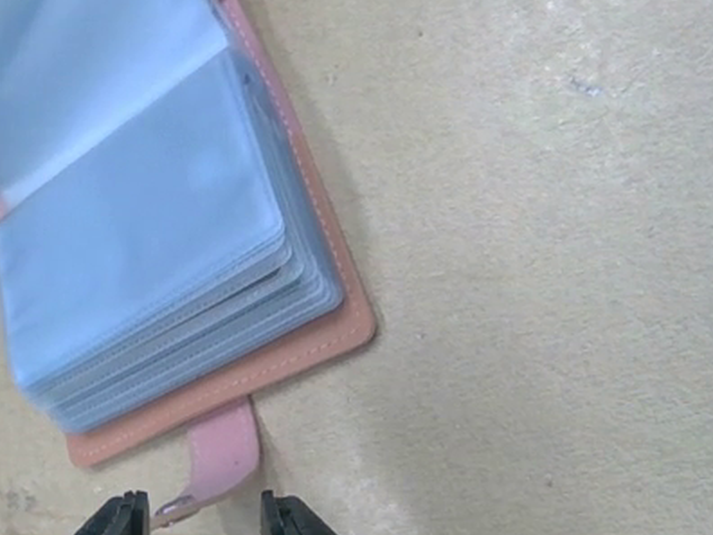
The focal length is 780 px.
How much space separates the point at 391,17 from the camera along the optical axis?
8.04 inches

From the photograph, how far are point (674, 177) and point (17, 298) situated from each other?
169 millimetres

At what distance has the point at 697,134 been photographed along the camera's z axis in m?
0.175

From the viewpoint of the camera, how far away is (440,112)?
19.7 centimetres

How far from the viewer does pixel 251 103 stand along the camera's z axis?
198 millimetres

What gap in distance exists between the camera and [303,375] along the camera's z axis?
0.665 feet

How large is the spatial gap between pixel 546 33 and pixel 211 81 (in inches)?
3.15

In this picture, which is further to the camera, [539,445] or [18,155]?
[18,155]

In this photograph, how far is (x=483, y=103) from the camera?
193 millimetres

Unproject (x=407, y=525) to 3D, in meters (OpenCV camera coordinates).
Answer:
(0.012, 0.062, 0.188)

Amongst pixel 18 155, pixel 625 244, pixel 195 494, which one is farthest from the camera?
pixel 18 155

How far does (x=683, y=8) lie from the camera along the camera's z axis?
17.9 cm

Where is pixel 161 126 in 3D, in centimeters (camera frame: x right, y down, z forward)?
(-5.3, -3.8, 20.8)

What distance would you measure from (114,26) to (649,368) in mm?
157

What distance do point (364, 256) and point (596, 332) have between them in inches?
2.22

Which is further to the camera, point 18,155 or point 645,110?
point 18,155

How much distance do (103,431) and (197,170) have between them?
0.082m

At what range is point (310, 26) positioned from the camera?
213mm

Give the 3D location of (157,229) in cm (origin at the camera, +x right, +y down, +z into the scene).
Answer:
(-5.2, -1.0, 20.0)

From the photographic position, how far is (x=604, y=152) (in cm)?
18.1

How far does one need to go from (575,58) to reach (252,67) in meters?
0.078

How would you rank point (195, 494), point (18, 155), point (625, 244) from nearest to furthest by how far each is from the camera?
point (625, 244)
point (195, 494)
point (18, 155)

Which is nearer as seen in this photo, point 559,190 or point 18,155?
point 559,190
